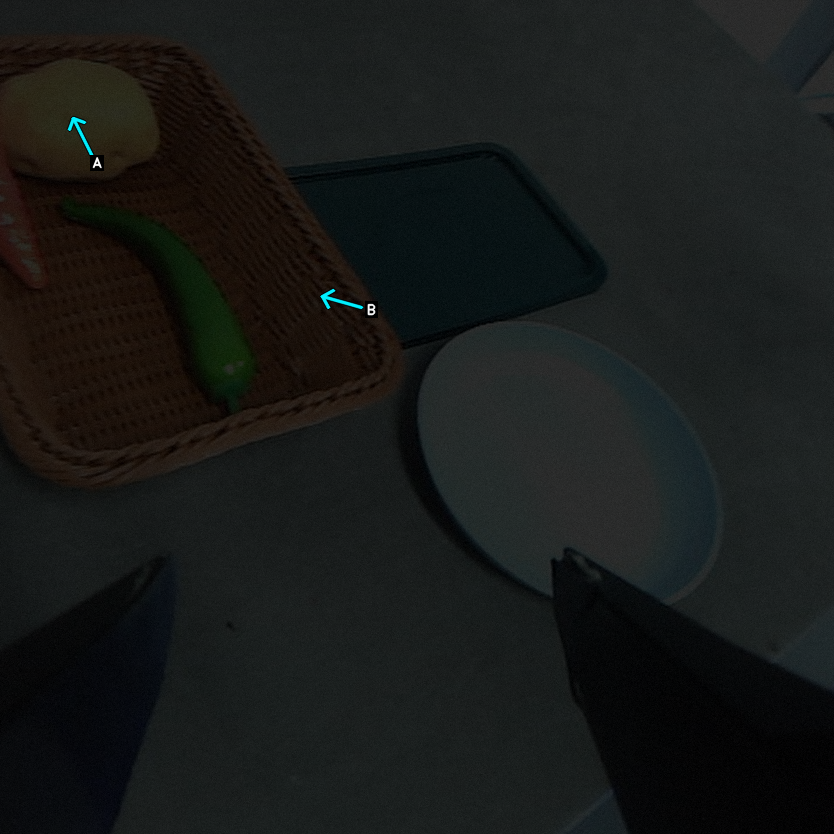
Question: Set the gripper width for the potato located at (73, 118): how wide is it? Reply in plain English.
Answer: Around 8.5 cm, I'd say.

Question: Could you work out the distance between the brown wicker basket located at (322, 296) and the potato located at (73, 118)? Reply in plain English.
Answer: approx 16.4 cm

